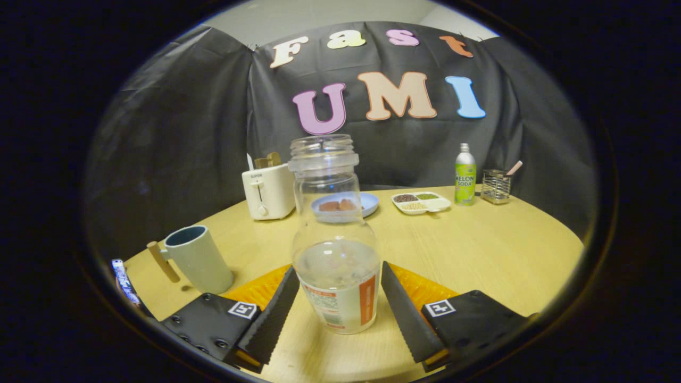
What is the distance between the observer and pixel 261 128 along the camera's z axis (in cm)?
88.9

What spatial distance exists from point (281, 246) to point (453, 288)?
318 millimetres

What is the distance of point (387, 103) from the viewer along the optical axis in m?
0.687

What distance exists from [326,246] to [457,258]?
0.238 meters

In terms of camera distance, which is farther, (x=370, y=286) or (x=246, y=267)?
(x=246, y=267)

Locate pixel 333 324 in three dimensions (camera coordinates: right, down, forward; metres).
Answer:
(-0.010, 0.122, 0.110)

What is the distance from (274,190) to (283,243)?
189 millimetres

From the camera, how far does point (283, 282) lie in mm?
105

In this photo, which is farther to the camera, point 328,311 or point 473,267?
point 473,267

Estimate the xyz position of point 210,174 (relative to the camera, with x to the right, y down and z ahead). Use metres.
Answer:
(-0.649, -0.131, 0.655)

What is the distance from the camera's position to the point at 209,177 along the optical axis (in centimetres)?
64.4

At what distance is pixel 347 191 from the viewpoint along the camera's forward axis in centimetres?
8.8

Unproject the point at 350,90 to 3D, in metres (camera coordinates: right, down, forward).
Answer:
(0.029, -0.616, 0.708)

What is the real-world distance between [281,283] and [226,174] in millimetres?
902

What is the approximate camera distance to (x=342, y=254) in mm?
94

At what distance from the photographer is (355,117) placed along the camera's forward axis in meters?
0.748

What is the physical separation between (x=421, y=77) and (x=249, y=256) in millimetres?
1041

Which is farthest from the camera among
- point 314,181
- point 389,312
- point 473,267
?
point 473,267

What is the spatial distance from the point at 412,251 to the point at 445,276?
0.278 ft

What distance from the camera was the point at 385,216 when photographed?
42.5cm

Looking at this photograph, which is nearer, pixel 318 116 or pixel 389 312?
pixel 389 312

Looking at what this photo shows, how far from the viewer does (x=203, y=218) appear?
59.2 cm

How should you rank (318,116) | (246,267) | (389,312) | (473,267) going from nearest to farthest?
(389,312), (473,267), (246,267), (318,116)
